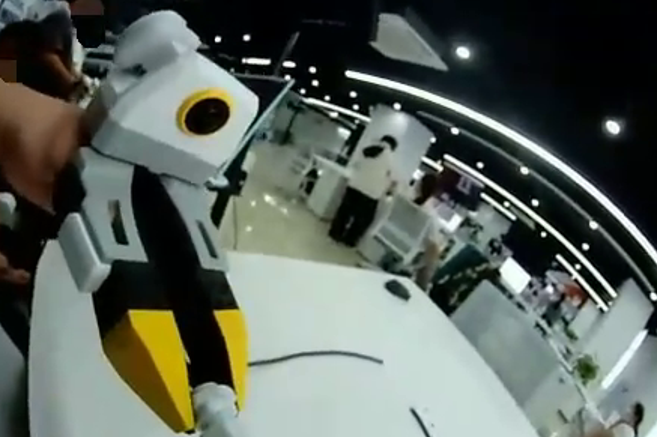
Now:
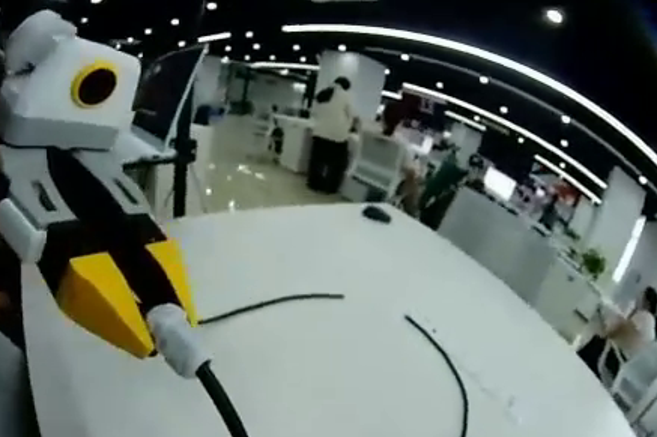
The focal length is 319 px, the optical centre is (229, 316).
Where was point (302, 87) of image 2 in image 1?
[346, 134]
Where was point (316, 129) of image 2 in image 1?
[352, 181]
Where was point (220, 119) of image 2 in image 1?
[260, 144]
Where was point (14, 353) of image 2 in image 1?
[17, 363]
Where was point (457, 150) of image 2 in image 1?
[480, 231]
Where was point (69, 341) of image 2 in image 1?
[78, 361]
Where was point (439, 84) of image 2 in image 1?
[480, 164]
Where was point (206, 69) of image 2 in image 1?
hidden
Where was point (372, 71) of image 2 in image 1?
[419, 136]
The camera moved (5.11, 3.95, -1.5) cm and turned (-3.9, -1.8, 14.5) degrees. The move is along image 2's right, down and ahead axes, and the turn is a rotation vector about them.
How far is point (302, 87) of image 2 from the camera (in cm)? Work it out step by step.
In image 1: (346, 134)
Lens distortion: too large to triangulate
Estimated depth ≈ 470.7 cm
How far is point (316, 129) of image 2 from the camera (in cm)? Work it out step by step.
In image 1: (352, 181)
Lens distortion: too large to triangulate
Estimated depth ≈ 304.9 cm
